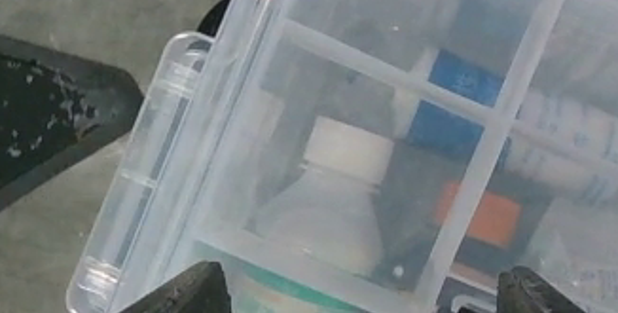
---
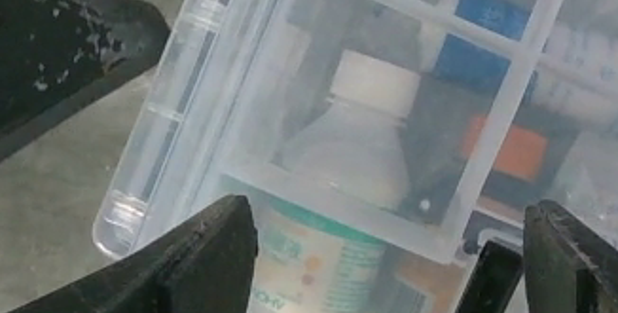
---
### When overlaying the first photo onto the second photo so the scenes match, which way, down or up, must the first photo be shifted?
up

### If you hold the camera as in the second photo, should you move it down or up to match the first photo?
up

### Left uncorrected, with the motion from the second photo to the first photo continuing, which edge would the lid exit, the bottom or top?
bottom

